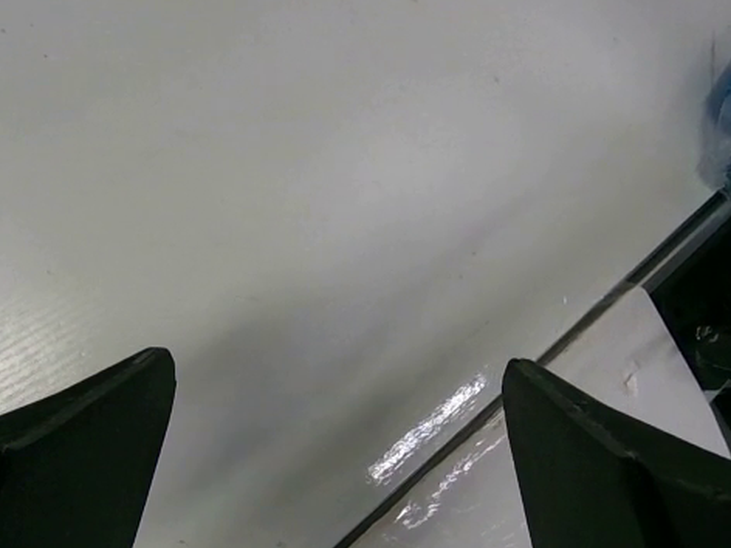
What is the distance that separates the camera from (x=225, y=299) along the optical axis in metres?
0.26

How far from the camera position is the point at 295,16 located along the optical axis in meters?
0.30

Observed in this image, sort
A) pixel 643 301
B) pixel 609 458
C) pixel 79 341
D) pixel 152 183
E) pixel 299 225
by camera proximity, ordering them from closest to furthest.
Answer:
pixel 609 458
pixel 79 341
pixel 152 183
pixel 299 225
pixel 643 301

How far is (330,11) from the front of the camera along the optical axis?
30.4 cm

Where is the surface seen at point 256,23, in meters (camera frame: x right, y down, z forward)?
(-0.051, -0.117, 0.288)

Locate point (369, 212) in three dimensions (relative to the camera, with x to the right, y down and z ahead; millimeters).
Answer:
(2, -29, 293)

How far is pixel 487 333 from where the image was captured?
30.6cm

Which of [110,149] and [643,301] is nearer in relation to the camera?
[110,149]

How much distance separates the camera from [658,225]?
368mm

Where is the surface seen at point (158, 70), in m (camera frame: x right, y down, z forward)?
(-0.090, -0.088, 0.266)

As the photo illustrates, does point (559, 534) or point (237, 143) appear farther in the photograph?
point (237, 143)

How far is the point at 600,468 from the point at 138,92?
241mm

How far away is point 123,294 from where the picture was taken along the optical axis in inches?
9.59

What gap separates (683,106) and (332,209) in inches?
10.18

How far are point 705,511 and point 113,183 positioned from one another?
0.795 ft

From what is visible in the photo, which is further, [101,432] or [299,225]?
[299,225]

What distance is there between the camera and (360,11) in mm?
311

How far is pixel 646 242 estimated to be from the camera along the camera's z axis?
0.36 meters

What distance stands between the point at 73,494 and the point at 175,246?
0.17m

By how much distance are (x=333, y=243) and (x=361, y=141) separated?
5.4 cm

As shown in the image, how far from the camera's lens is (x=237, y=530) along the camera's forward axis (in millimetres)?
244

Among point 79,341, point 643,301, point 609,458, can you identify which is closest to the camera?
point 609,458

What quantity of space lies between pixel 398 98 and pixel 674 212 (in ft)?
0.63
